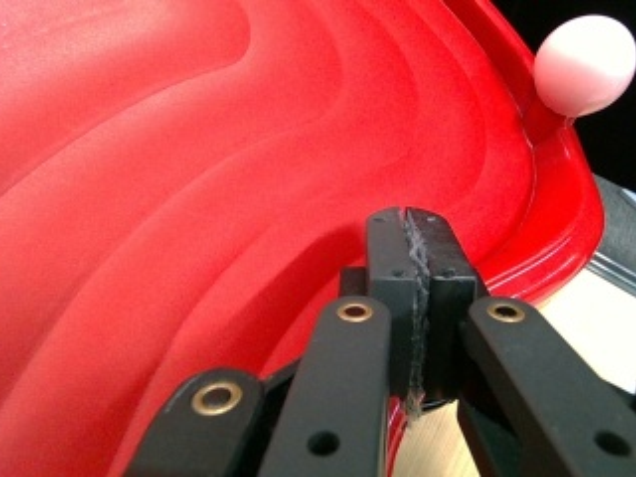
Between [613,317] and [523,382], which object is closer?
[523,382]

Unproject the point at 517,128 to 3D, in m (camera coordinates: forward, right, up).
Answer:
(0.159, 0.077, 0.042)

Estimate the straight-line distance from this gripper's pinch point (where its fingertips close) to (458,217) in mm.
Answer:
36

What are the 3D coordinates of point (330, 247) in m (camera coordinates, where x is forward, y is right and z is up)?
(0.115, 0.004, -0.002)

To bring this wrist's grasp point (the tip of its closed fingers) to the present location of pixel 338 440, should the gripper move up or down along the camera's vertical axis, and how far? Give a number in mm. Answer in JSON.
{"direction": "down", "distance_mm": 21}

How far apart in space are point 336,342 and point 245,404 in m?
0.015

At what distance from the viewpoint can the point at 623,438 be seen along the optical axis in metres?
0.045

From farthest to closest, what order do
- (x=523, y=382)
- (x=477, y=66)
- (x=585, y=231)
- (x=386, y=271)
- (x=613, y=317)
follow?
(x=613, y=317) > (x=477, y=66) > (x=585, y=231) > (x=386, y=271) > (x=523, y=382)

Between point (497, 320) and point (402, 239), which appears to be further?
point (402, 239)

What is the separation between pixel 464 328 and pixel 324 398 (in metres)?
0.033

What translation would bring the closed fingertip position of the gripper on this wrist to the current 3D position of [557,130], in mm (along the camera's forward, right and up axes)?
(41, 68, 42)

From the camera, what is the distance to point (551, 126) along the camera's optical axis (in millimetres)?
152

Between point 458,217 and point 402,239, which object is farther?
point 458,217

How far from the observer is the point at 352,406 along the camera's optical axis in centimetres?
5.3

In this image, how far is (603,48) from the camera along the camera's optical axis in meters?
0.127

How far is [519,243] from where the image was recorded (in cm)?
12.8

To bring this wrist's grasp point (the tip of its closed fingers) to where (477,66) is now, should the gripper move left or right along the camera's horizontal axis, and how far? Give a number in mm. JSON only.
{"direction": "right", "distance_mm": 40}

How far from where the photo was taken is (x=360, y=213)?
0.401 feet

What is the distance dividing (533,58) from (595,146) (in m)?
1.278

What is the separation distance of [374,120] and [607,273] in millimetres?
1458

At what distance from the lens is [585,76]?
13.2 cm

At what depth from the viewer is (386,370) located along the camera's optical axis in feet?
0.196

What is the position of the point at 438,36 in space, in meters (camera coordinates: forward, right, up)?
(0.154, 0.044, 0.074)

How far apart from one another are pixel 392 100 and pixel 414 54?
0.074 feet

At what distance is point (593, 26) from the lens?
0.423 feet

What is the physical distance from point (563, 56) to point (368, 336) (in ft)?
0.408

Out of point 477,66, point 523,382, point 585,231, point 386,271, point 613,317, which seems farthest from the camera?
point 613,317
